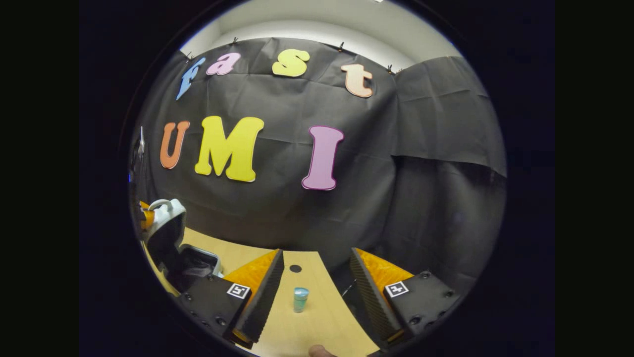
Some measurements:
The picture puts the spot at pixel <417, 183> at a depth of 73 cm.
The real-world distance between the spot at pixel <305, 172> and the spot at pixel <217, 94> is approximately 67 cm.
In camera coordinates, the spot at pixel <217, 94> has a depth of 57 cm.
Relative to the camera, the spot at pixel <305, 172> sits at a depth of 74 cm.
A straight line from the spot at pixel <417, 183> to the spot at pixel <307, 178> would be 57 cm long.
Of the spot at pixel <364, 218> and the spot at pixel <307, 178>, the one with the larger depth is the spot at pixel <364, 218>.
